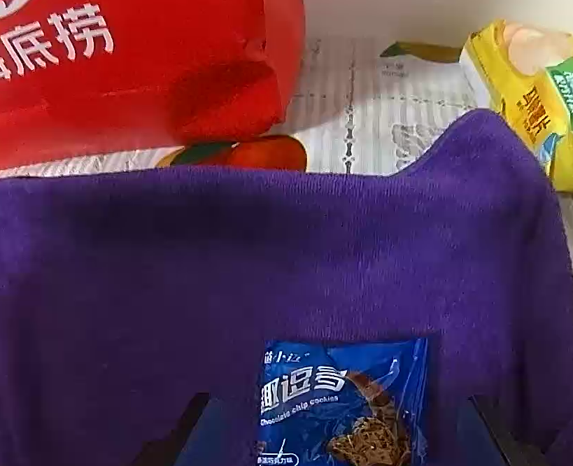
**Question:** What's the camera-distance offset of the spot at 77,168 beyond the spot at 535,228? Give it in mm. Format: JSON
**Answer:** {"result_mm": 96}

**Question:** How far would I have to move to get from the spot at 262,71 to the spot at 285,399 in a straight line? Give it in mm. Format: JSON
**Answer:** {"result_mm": 136}

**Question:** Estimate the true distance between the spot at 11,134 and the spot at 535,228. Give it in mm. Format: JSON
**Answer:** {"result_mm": 273}

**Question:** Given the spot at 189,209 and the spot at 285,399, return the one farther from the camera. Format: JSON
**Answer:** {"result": "spot at 189,209"}

